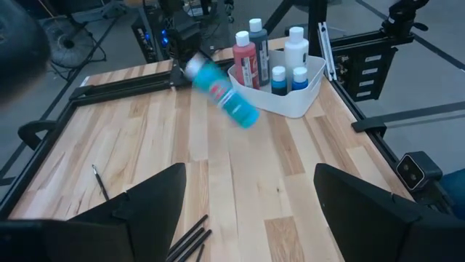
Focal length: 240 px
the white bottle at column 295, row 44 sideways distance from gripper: 4 inches right
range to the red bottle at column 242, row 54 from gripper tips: 17 inches
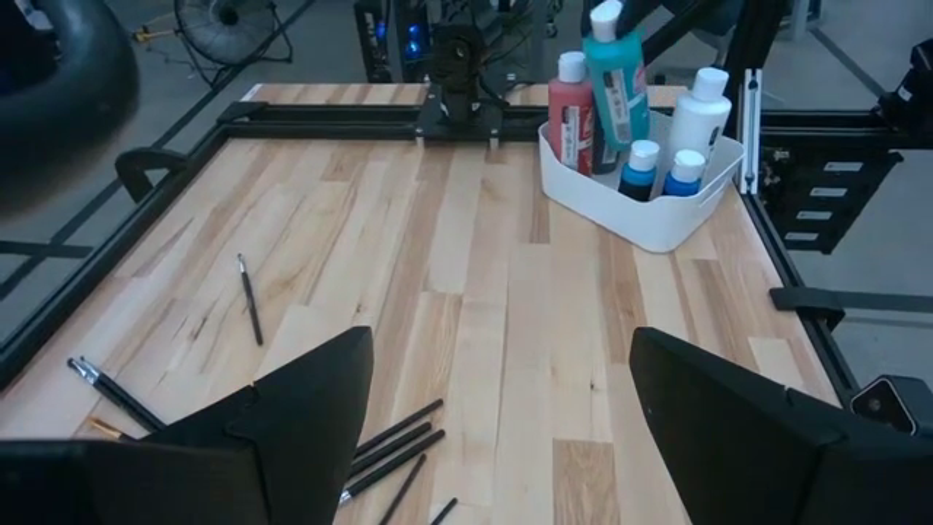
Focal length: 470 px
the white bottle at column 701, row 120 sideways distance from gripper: 8 inches right
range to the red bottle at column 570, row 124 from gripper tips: 18 inches
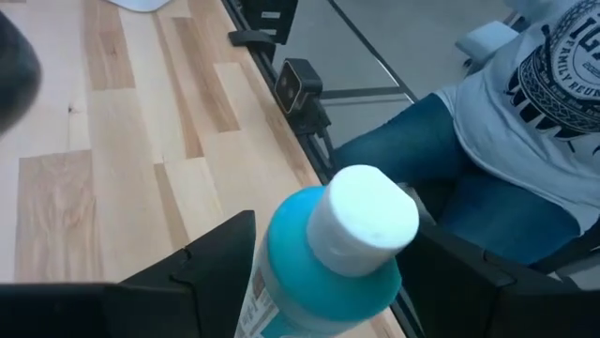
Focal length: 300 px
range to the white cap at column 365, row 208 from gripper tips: 1 inch
